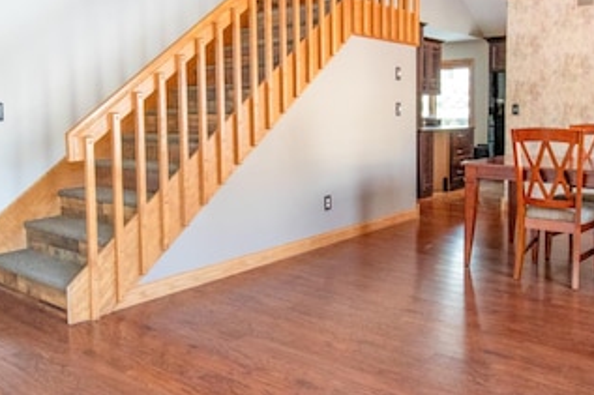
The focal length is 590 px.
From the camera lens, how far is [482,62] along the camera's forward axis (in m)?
9.34

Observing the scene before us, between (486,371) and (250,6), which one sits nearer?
(486,371)

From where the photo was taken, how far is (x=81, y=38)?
14.1 ft

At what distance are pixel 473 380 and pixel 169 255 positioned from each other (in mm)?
2011

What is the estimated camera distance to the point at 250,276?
4064mm

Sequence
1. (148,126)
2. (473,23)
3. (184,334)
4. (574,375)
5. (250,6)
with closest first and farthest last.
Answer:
(574,375) → (184,334) → (250,6) → (148,126) → (473,23)

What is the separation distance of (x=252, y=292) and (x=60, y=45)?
7.24 feet

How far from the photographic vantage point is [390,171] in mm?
5641

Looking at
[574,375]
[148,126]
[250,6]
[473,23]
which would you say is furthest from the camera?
[473,23]

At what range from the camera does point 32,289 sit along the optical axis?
142 inches

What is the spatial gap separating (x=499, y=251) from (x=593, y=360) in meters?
1.98

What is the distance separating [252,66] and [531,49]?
3.57m

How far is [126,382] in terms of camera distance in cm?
256

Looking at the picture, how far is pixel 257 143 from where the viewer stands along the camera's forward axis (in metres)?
4.17

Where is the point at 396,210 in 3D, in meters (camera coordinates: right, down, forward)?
(0.99, 0.12, 5.76)

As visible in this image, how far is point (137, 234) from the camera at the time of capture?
3.51m

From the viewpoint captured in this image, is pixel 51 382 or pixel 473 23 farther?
pixel 473 23

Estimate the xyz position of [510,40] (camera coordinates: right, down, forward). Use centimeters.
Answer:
(235, -173, 624)

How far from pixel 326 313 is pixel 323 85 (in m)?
2.08

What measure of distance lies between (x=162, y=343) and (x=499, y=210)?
4.42 meters

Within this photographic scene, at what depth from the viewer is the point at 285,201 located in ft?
14.7

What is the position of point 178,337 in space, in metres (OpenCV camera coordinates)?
(-0.57, 0.69, 3.03)

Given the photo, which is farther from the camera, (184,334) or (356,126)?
(356,126)
